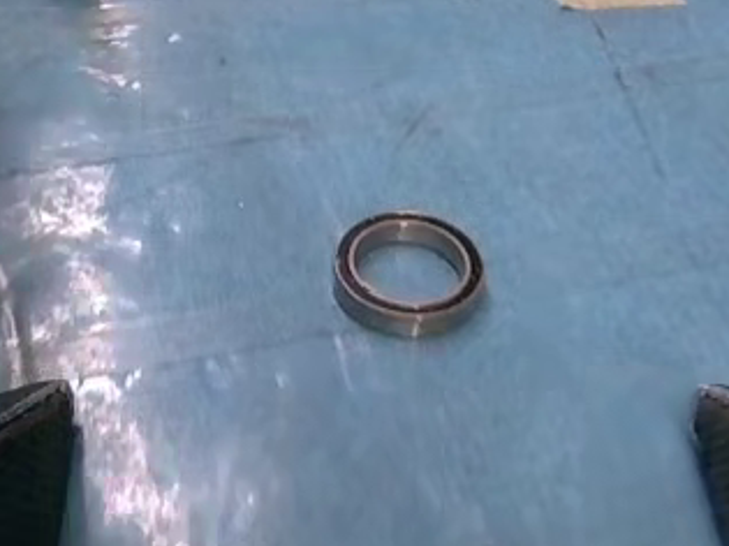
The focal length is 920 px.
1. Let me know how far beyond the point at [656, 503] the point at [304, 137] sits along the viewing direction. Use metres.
Around 0.045 m.
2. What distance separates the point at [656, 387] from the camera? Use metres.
Around 0.119 m.
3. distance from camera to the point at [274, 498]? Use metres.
Around 0.104 m.
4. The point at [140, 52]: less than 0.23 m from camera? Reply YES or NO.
YES.
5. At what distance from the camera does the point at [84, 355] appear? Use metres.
Around 0.116 m.
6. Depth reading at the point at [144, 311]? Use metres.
Around 0.122 m.
